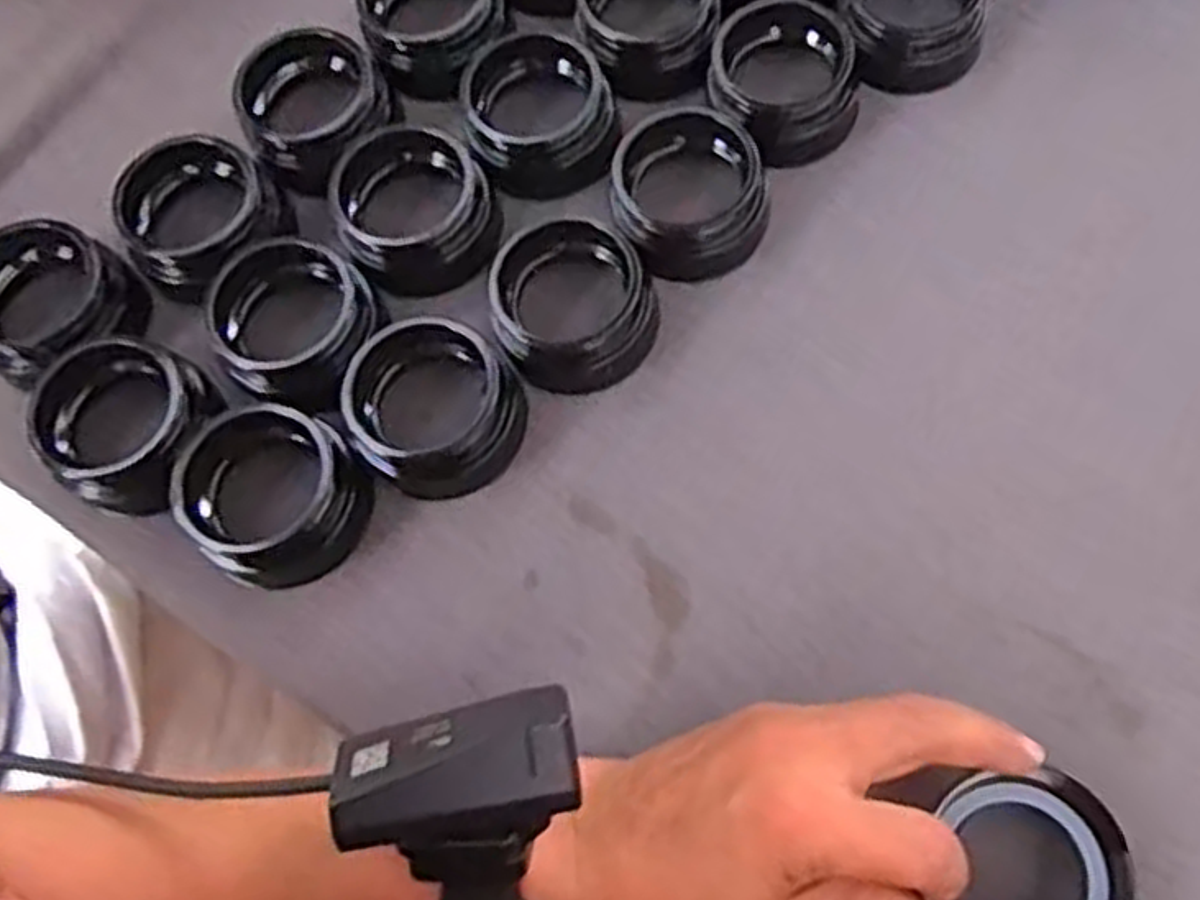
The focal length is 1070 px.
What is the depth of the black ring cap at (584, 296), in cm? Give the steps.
Opposite edges: (574, 218), (574, 395)
Physical size ≈ 7.2 cm
Apparent size = 395 − 218 = 177 px
Distance from the camera = focal length × physical size / apparent size = 1070 × 7.2 / 177 = 43.5 cm
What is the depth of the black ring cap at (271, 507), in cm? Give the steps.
Opposite edges: (169, 496), (374, 496)
Physical size ≈ 7.9 cm
Apparent size = 374 − 169 = 205 px
Distance from the camera = focal length × physical size / apparent size = 1070 × 7.9 / 205 = 41.2 cm
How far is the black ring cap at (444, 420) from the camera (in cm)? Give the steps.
Opposite edges: (338, 409), (529, 409)
Physical size ≈ 7.6 cm
Apparent size = 529 − 338 = 191 px
Distance from the camera = focal length × physical size / apparent size = 1070 × 7.6 / 191 = 42.6 cm
